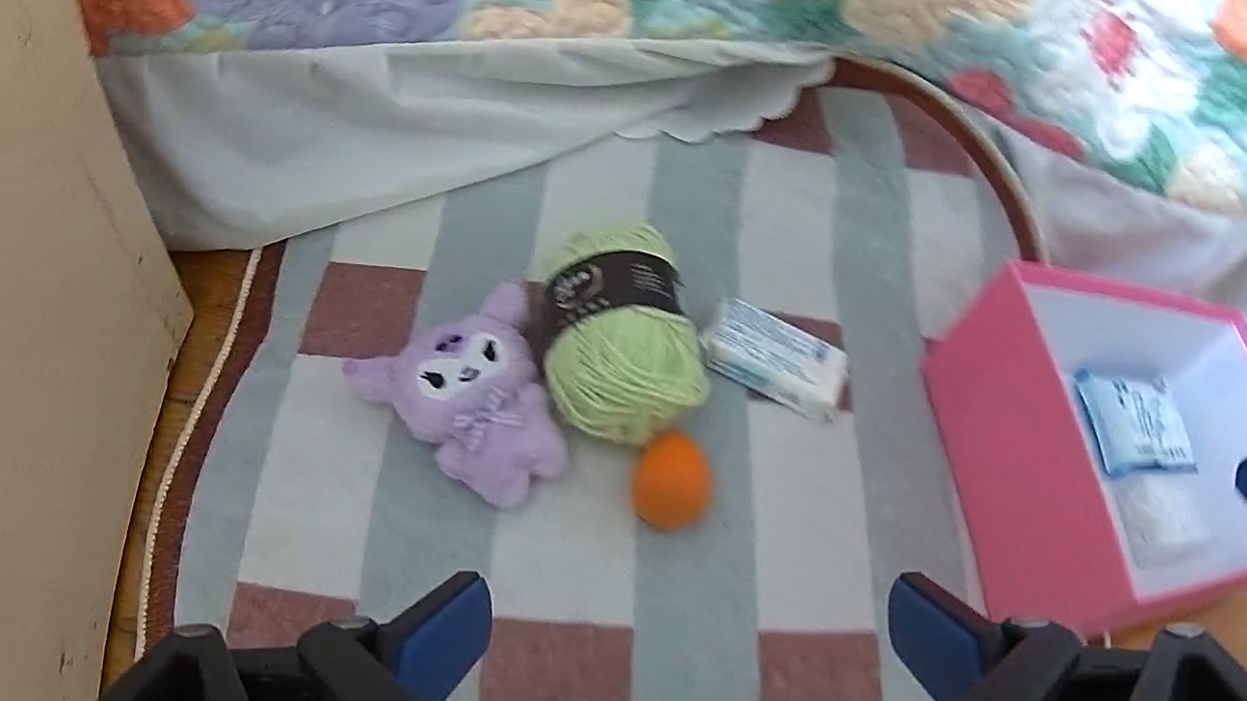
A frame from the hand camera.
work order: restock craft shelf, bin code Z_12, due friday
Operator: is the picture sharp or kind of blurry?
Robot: it's a bit soft and blurry, though the main things are still easy to make out.
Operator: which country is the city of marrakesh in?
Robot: marrakesh is in morocco.
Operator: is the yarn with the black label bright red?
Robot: no, it's light green
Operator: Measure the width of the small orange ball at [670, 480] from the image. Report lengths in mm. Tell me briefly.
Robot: Best guess: 45 millimeters.
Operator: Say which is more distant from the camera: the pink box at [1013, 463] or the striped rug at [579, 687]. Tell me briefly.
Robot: It would be the pink box.
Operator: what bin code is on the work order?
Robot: Z_12
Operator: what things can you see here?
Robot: a plush toy, yarn, a small round object, a small white box, a bigger open box with packets, a rug and bedding
